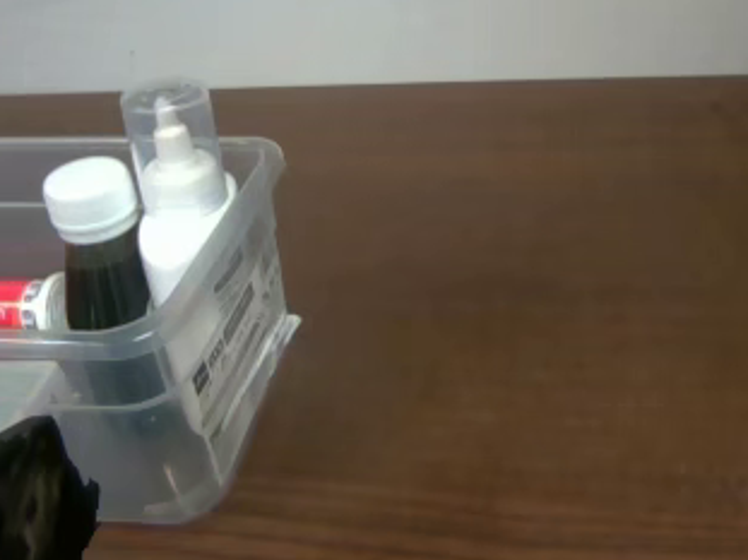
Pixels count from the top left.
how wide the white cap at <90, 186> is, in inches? Best guess: 1.2 in.
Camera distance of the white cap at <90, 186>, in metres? Close to 0.273 m.
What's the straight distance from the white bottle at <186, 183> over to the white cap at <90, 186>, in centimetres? It's about 3.4 cm.
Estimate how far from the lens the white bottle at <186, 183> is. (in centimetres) Approximately 27.5 cm.
